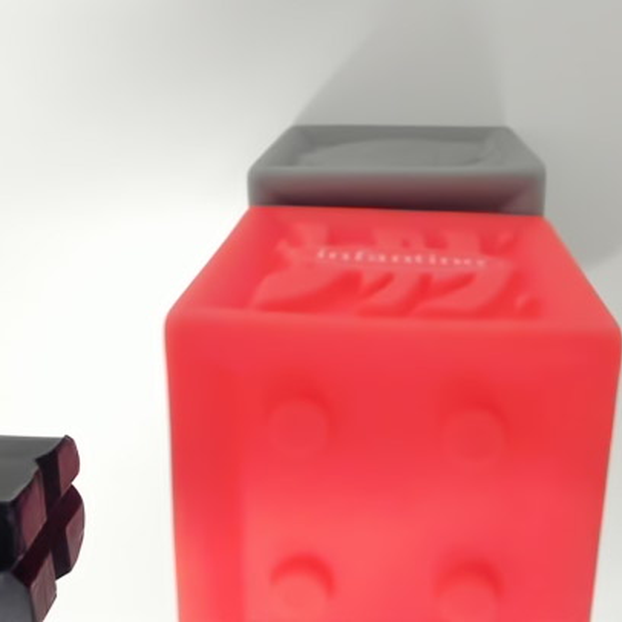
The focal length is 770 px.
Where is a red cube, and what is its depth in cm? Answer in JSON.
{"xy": [392, 377], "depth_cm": 9.5}
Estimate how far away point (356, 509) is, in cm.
10.0
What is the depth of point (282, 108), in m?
0.189
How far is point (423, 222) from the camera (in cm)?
13.4
